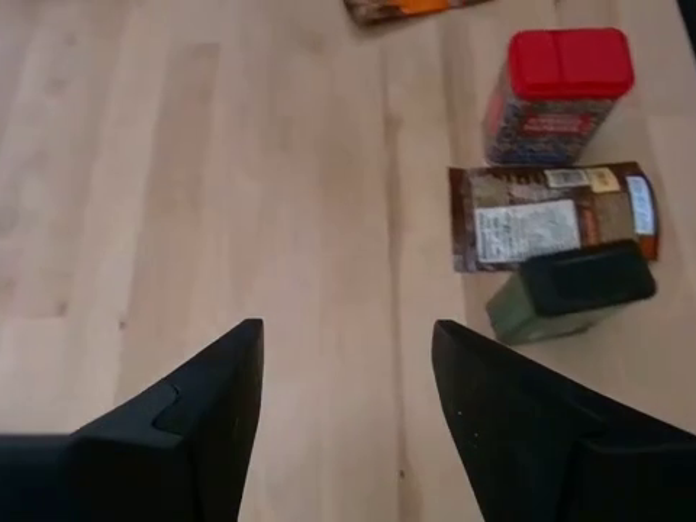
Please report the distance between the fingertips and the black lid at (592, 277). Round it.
~7 in
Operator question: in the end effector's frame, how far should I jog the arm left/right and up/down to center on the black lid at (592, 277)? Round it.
right by 5 in, then down by 1 in
